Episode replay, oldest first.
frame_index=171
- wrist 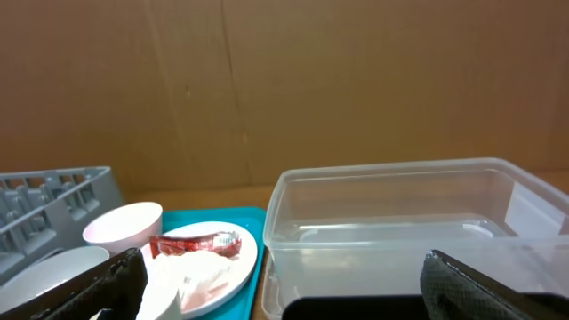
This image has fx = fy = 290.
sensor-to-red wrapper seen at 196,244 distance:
43 cm
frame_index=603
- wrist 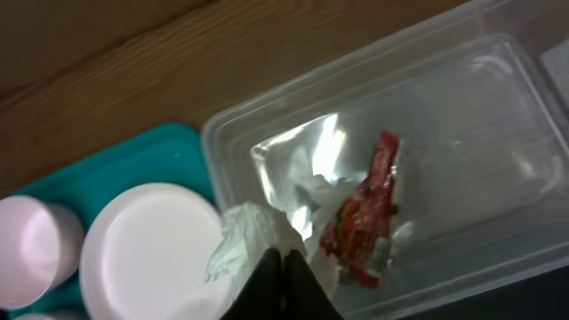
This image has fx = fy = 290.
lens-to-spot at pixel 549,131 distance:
27 cm
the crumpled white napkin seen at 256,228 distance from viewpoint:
11 cm
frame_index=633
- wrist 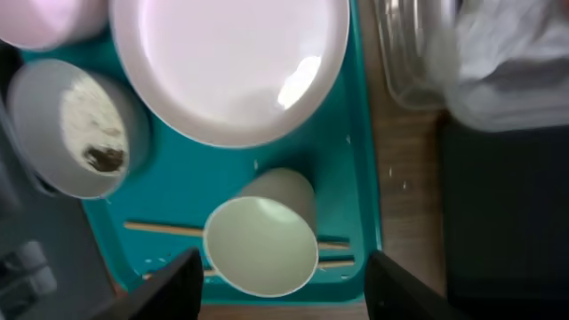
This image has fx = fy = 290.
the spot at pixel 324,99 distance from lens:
21 cm
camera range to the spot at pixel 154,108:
25 cm
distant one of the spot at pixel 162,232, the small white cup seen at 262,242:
the spot at pixel 162,232
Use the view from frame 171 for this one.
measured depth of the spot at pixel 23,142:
71 cm
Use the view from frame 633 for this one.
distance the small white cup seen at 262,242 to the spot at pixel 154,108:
14 cm
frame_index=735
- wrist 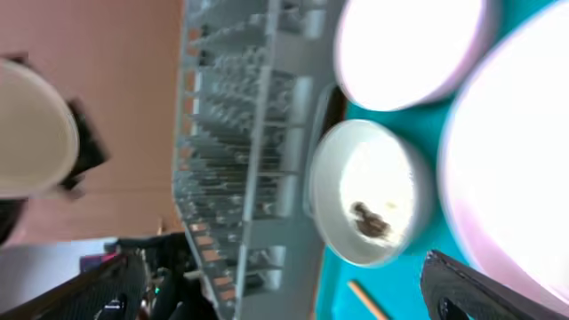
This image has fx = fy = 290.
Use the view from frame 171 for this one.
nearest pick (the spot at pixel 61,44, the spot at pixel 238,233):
the spot at pixel 238,233
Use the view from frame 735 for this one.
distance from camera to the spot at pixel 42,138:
23 cm
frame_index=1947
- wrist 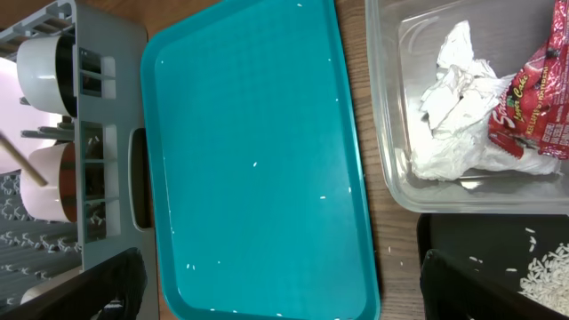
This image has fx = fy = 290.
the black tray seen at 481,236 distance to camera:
25 cm
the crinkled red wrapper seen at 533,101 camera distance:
21 cm
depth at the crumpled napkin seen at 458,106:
22 cm
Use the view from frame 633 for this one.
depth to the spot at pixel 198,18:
23 cm
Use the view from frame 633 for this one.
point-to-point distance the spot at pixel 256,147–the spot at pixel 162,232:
15 cm
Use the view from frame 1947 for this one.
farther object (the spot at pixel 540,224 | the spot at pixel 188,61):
the spot at pixel 188,61
